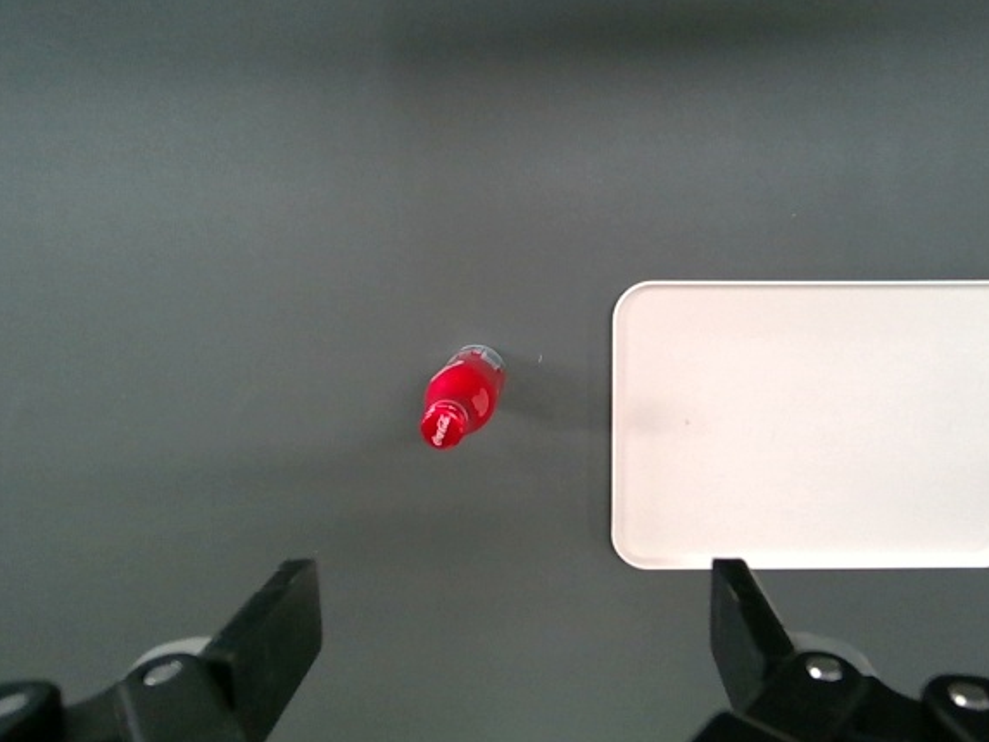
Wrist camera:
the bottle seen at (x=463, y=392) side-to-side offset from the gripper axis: Left 5.1 cm
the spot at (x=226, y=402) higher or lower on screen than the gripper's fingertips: Higher
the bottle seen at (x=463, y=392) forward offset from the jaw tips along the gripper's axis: 30.5 cm
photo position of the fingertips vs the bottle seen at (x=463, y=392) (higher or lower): Lower
